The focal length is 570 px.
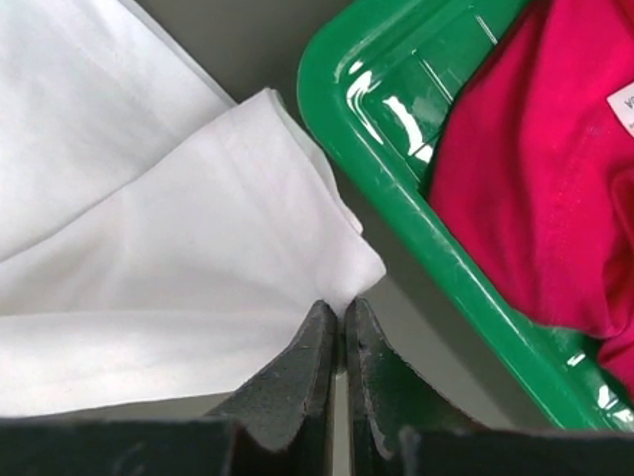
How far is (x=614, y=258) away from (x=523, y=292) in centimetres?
4.2

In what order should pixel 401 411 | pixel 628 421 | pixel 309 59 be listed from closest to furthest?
pixel 401 411
pixel 309 59
pixel 628 421

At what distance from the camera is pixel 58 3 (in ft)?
0.627

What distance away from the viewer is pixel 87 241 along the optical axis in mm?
196

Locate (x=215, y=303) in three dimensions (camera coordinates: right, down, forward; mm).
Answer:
(-30, 20, 172)

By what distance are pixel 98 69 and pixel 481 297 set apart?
0.146 metres

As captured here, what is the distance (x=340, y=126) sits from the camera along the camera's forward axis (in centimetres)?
14.6

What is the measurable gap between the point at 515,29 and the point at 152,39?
0.413 ft

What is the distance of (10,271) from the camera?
0.199 metres

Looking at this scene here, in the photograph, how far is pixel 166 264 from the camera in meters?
0.183

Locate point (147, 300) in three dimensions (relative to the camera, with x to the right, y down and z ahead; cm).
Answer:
(-5.3, 2.0, 18.3)

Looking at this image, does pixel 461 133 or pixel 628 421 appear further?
pixel 628 421

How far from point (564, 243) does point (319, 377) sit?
13.4cm

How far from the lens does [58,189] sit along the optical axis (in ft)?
0.661

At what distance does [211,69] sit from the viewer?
0.654 feet

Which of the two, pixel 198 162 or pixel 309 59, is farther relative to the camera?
pixel 198 162

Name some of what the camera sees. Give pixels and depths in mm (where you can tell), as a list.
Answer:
- white t-shirt (84, 230): 197 mm
- green bin (372, 71)

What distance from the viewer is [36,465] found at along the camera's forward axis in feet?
0.108
